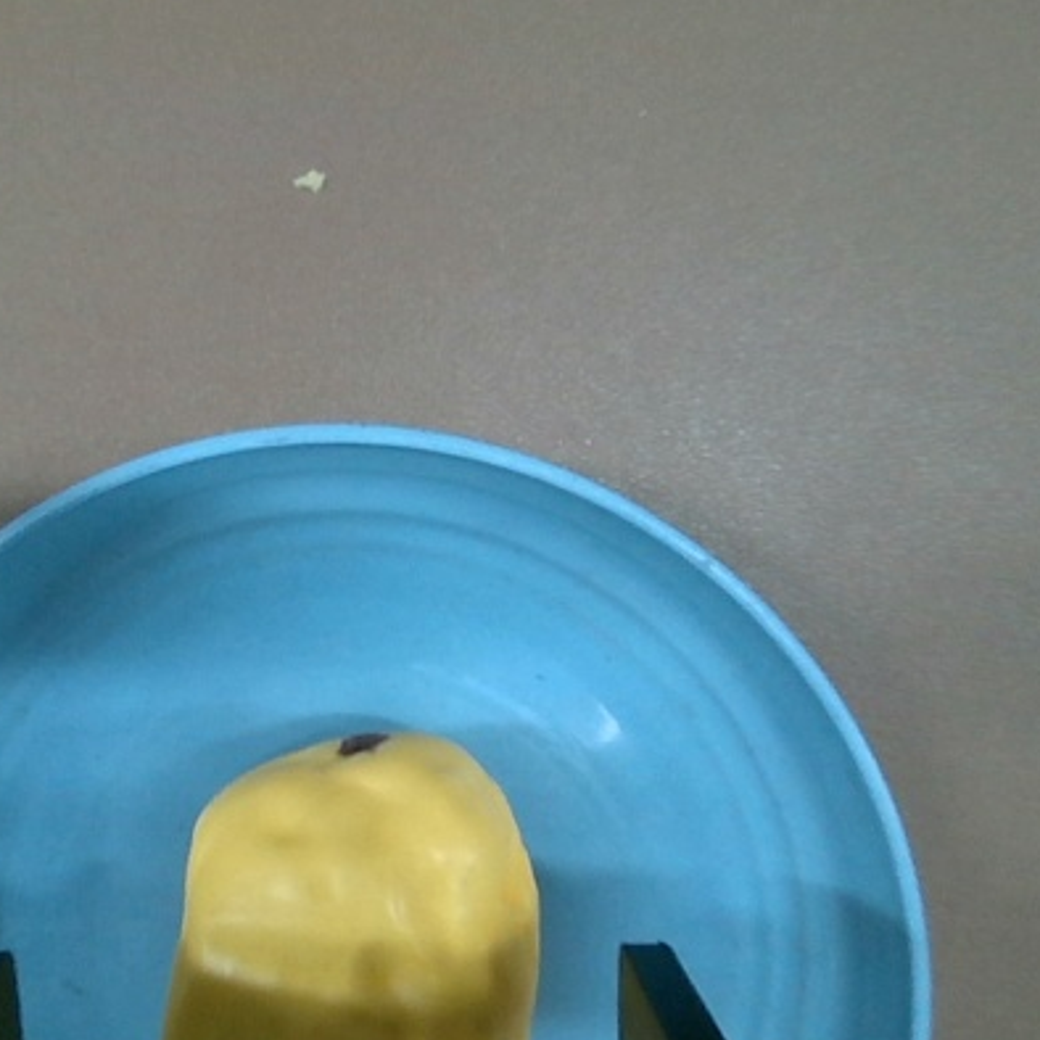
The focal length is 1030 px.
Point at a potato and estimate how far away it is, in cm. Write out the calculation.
Location: (357, 1014)
Edge pixels: (170, 985), (537, 985)
Size in pixels = 537 - 170 = 367 px
Physical size ~ 5.5 cm
Depth = focal length * physical size / size in pixels = 1030 * 5.5 / 367 = 15.4 cm
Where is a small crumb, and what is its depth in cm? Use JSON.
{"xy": [307, 183], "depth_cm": 18.4}
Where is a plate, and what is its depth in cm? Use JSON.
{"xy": [328, 582], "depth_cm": 18.1}
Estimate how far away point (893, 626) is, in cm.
18.5
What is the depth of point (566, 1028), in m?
0.187
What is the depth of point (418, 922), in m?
0.143
